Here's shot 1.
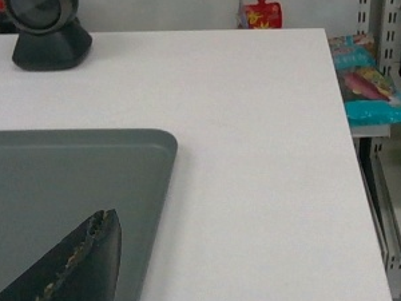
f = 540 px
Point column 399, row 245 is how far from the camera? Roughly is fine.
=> about 47 inches
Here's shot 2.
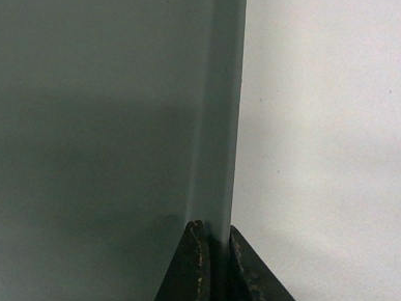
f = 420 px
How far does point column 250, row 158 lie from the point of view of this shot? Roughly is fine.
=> about 5 inches
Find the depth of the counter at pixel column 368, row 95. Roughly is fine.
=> about 5 inches
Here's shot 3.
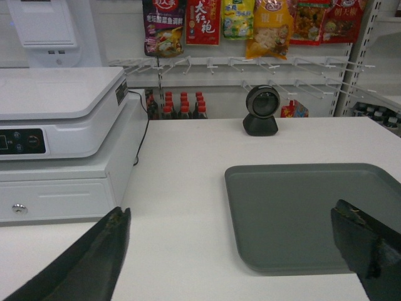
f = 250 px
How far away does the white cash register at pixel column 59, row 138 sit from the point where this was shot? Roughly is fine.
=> about 14 inches
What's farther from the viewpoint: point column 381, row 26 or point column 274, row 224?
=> point column 381, row 26
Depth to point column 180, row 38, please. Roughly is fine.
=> about 40 inches
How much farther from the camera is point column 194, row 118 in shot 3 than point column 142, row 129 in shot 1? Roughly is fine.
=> 16 inches
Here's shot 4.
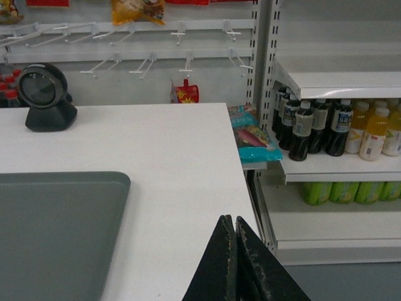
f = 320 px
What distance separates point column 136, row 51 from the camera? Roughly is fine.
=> about 45 inches
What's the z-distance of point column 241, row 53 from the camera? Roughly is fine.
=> about 46 inches
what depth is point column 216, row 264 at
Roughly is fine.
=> about 3 inches
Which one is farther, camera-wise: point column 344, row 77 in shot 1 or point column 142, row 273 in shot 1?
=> point column 344, row 77 in shot 1
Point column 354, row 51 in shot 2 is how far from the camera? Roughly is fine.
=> about 6 inches
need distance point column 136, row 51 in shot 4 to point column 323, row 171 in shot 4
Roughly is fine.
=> about 30 inches
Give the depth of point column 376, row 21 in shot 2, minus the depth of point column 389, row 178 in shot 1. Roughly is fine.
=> -46 inches
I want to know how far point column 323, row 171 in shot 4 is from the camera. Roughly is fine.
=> about 41 inches
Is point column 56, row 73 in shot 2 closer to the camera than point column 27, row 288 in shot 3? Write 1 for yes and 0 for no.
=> 0
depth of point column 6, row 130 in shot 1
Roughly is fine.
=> about 23 inches
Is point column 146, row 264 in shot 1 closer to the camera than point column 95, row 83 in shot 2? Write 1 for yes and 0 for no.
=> 0
